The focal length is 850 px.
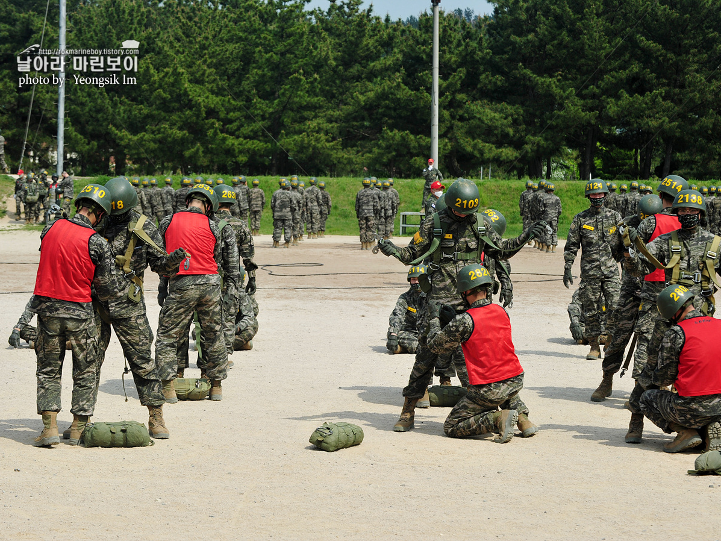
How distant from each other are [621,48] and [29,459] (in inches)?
1676

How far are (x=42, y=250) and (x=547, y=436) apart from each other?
460cm

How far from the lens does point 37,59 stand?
45.5 metres

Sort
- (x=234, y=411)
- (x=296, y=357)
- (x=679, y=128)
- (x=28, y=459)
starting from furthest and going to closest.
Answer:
(x=679, y=128), (x=296, y=357), (x=234, y=411), (x=28, y=459)

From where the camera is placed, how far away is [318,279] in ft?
64.2

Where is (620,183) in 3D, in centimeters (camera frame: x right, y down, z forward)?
(952, -319, 3119)

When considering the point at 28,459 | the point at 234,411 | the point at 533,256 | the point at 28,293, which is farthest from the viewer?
the point at 533,256

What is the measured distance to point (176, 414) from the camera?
8.28 meters

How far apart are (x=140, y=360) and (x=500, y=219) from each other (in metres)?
4.32

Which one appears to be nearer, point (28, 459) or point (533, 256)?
point (28, 459)

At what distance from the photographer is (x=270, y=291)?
17412mm

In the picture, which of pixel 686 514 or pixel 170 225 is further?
pixel 170 225

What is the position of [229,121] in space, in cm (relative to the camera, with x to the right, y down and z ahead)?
(-698, -793, 4531)

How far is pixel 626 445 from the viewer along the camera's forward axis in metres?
7.25

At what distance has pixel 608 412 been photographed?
28.2 ft

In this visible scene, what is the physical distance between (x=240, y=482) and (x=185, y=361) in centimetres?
381

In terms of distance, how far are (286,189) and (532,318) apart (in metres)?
15.0

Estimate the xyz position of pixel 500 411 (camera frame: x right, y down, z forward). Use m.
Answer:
(1.20, 1.20, 7.28)

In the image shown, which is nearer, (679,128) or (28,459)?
(28,459)

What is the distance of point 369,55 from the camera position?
171 ft

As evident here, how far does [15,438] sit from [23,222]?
2944cm

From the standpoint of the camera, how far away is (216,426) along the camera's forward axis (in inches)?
308

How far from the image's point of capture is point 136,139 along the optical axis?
4335cm
